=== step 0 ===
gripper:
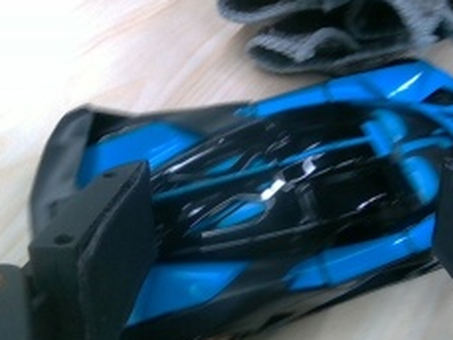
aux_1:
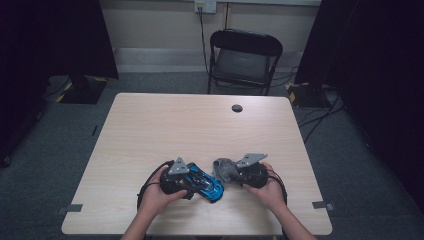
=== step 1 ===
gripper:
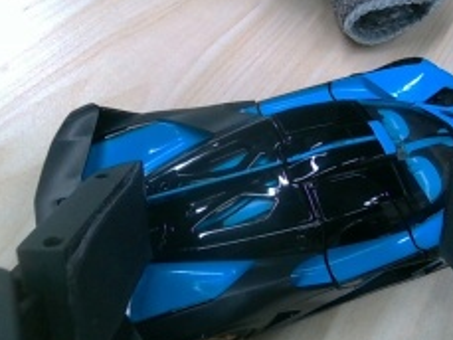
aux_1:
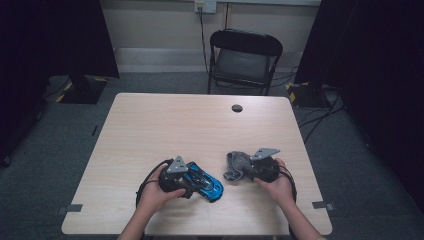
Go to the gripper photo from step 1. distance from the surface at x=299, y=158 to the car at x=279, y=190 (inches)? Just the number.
0.4

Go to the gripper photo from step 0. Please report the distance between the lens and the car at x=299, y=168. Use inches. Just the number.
3.9

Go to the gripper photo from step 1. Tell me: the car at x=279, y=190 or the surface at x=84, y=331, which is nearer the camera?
surface at x=84, y=331

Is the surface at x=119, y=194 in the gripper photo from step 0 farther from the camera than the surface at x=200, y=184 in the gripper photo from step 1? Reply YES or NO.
NO

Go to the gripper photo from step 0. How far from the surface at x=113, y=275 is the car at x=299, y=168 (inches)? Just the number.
1.9

